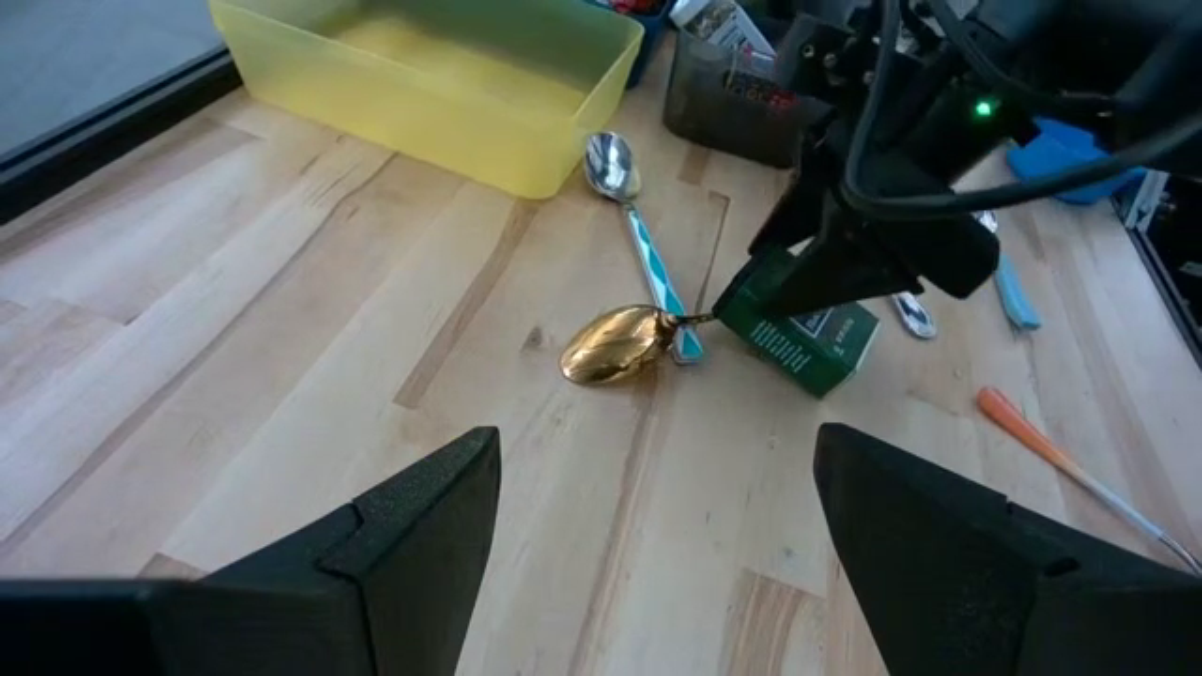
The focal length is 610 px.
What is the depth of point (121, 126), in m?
0.360
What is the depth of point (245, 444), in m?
0.263
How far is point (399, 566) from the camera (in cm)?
6.6
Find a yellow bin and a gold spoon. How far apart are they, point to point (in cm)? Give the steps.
Yellow bin: at (453, 111), depth ≈ 37.9 cm
Gold spoon: at (624, 338), depth ≈ 32.3 cm
Offset in the image plane ≈ 17.7 cm
Depth offset = 37.9 - 32.3 = 5.6 cm
Straight-line distance = √(offset in the image plane² + depth offset²) = √(17.7² + 5.6²) = 18.6 cm
